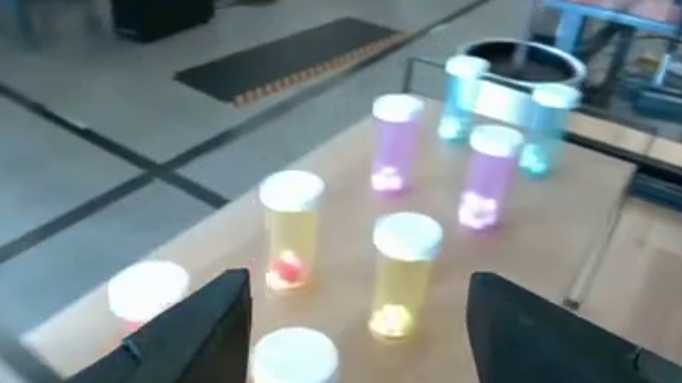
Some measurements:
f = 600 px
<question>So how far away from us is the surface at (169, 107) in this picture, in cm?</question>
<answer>About 266.8cm.</answer>
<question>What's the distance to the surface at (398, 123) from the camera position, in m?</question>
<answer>About 0.367m.</answer>
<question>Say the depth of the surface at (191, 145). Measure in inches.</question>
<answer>It's roughly 93.9in from the lens.</answer>
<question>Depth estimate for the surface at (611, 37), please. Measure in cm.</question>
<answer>Looks like 239.9cm.</answer>
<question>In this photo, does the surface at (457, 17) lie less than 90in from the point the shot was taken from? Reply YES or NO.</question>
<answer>NO</answer>
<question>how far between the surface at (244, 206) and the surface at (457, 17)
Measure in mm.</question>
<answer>I'd say 3821mm.</answer>
